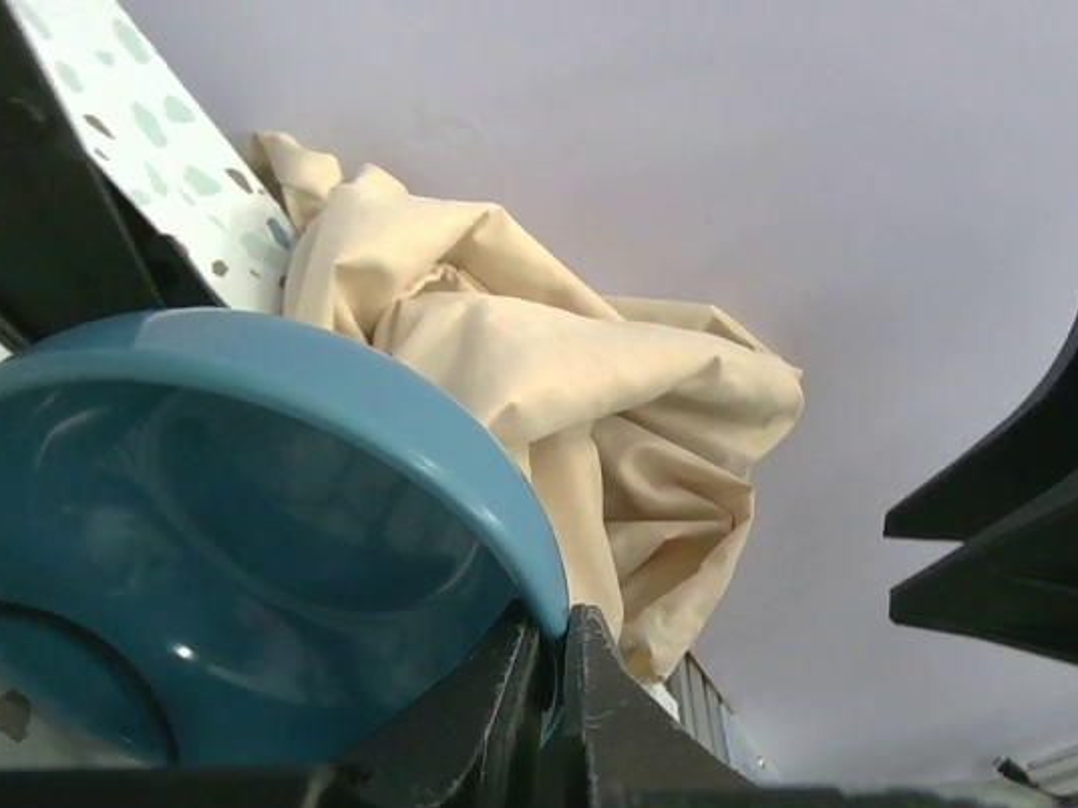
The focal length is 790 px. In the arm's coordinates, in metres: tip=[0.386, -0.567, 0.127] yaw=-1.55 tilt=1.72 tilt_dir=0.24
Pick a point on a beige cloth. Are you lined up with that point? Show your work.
Beige cloth: pixel (582, 376)
Spot straight below the gripper: (282, 753)
Error right in the picture ~ 0.022 m
Error up in the picture ~ 0.160 m
Picture right, in the arm's axes = (cos(yaw), sin(yaw)) = (cos(-1.55), sin(-1.55)) = (0.021, -1.000)
Picture up, in the arm's axes = (-sin(yaw), cos(yaw)) = (1.000, 0.021)
Move = error right * picture right + error up * picture up = 0.022 * (0.021, -1.000) + 0.160 * (1.000, 0.021) = (0.160, -0.019) m
Goal = tip + move = (0.386, -0.567) + (0.160, -0.019) = (0.546, -0.586) m
Length of the move = sqrt(0.160**2 + (-0.019)**2) = 0.161 m
Lined up (within 0.02 m)? 0.161 >= 0.02, so no
